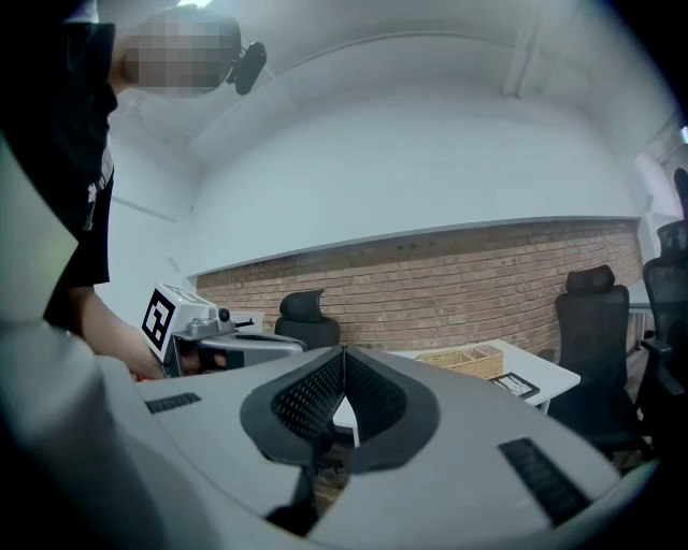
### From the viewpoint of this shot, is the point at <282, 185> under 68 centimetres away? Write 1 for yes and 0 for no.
0

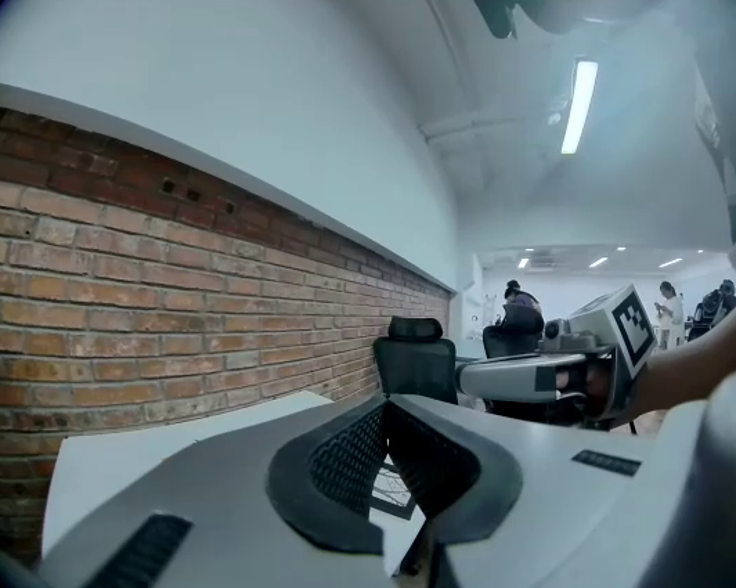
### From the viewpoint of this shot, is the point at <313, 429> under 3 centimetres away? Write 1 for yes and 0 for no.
0

